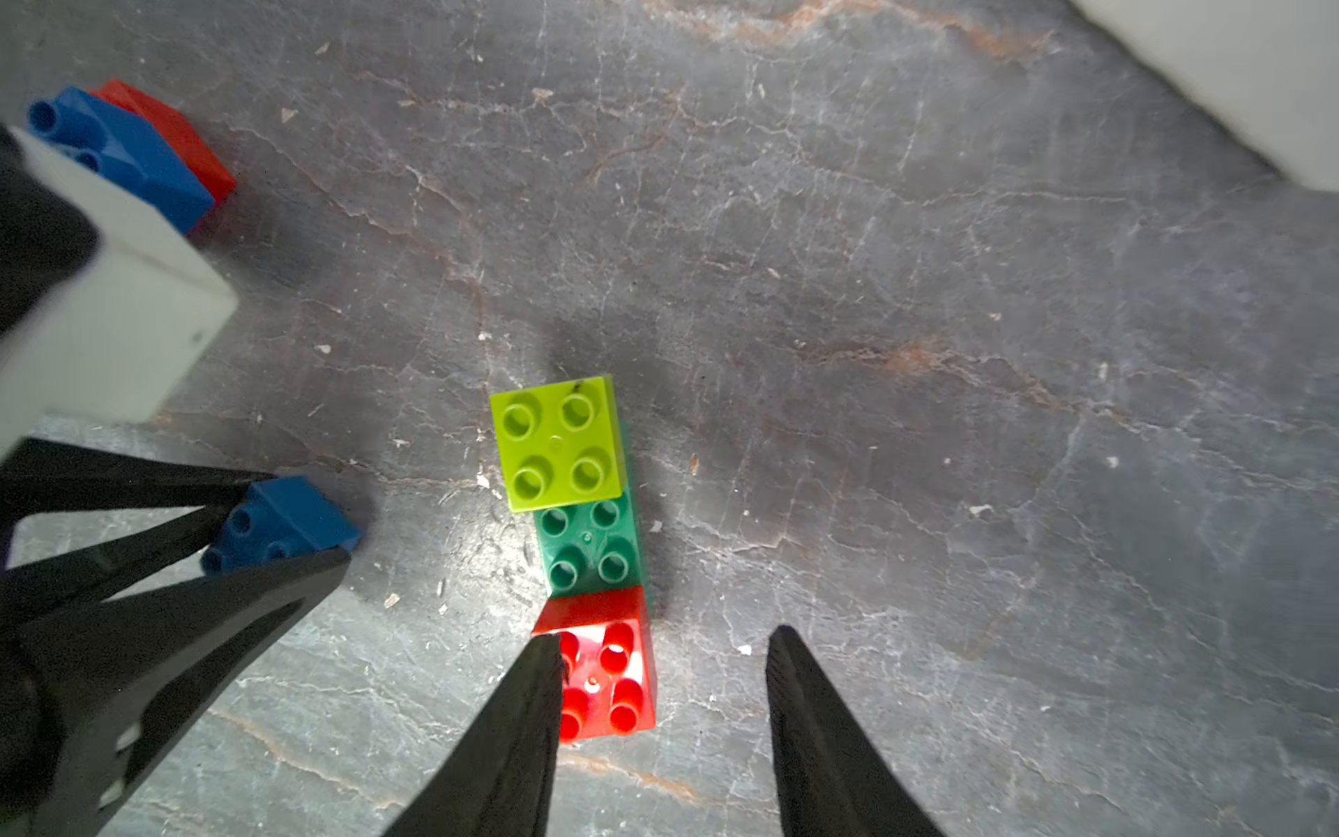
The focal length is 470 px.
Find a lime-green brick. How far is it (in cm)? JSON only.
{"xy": [560, 440], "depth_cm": 13.0}
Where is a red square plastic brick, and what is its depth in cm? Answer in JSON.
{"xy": [602, 629], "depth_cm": 13.2}
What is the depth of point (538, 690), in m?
0.071
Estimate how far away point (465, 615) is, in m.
0.172
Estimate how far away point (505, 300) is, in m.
0.165
